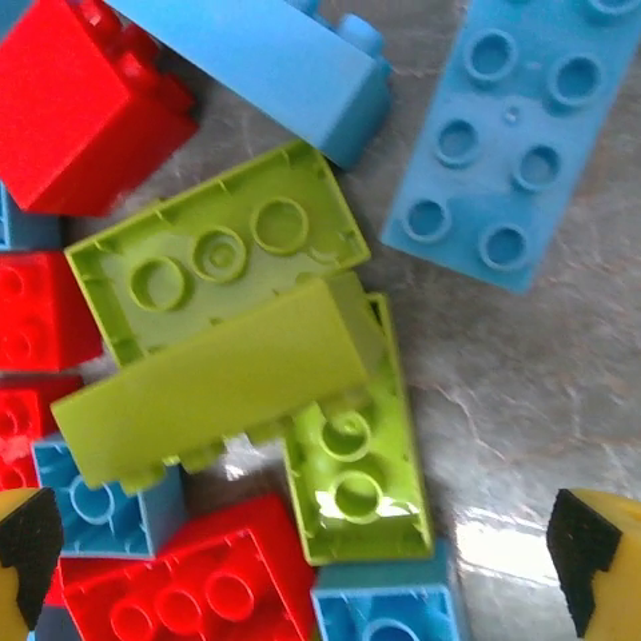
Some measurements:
### Moving your eyes downward from the top of the picture, which do you hit first: the blue brick seen at <534, 72> or the lime-green lego brick seen at <211, 253>?
1. the lime-green lego brick
2. the blue brick
2. the blue brick

### True or false: from the camera, it is false that the lime-green lego brick seen at <211, 253> is left of the blue brick seen at <534, 72>?
1. true
2. false
2. false

### Would you need to subtract from the blue brick seen at <534, 72>'s x-coordinate to reach the centre's x?
1. no
2. yes
2. yes

### If a tool must reach the lime-green lego brick seen at <211, 253> from the side facing the red lego brick seen at <70, 110>, is that left or right, from the camera's view?
1. right
2. left
2. left

